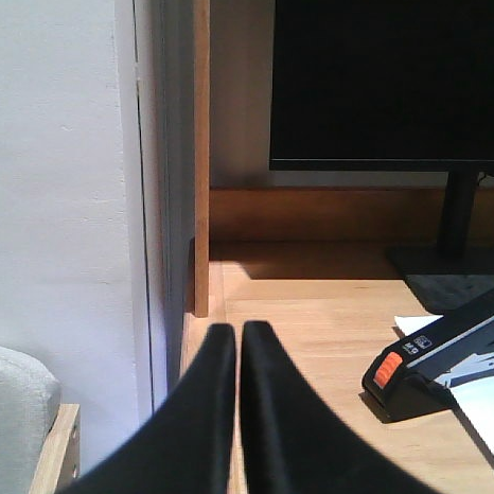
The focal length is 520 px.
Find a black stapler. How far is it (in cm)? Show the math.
Location: (456, 350)
Edge pixels: (431, 323), (463, 381)
Apparent span = √((463 − 431)² + (381 − 323)²) = 66 px
True span ≈ 6.0 cm
Distance = focal length × true span ÷ apparent span = 520 × 6.0 ÷ 66 = 47.3 cm
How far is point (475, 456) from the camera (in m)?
0.396
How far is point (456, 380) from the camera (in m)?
0.458
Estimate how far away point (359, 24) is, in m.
0.532
